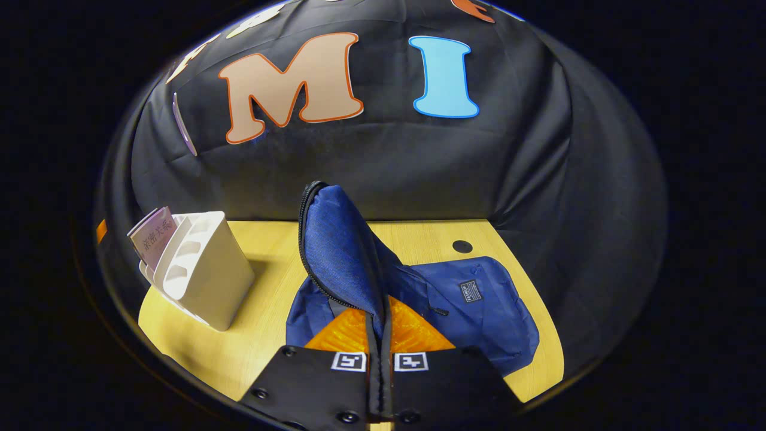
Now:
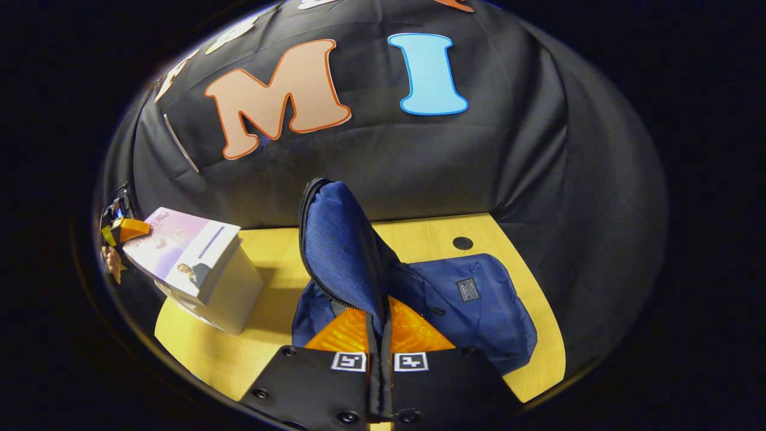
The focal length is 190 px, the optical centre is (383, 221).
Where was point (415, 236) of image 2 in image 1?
[415, 237]
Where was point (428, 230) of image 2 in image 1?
[428, 232]
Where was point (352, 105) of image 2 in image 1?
[366, 100]
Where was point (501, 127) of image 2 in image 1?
[508, 135]
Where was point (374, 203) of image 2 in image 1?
[375, 203]
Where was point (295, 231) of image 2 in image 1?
[292, 226]
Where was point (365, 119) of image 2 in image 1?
[376, 115]
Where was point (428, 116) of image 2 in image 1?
[439, 118]
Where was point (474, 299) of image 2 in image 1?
[476, 300]
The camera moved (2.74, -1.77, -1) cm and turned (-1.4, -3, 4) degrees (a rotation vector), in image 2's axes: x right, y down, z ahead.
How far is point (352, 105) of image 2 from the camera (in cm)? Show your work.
Match in image 1: (366, 100)
Lens distortion: too large to triangulate
Estimated depth ≈ 34.9 cm
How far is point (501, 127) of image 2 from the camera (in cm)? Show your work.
Match in image 1: (508, 135)
Lens distortion: too large to triangulate
Estimated depth ≈ 36.7 cm
